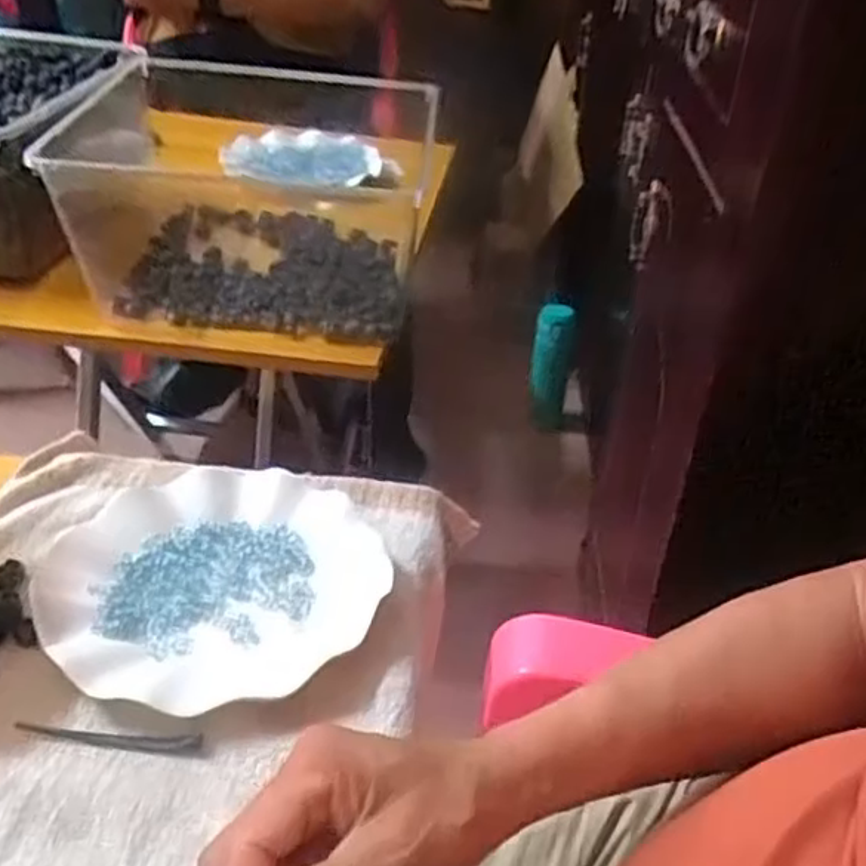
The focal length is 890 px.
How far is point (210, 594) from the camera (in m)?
0.496
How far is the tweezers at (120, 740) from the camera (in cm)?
43.3
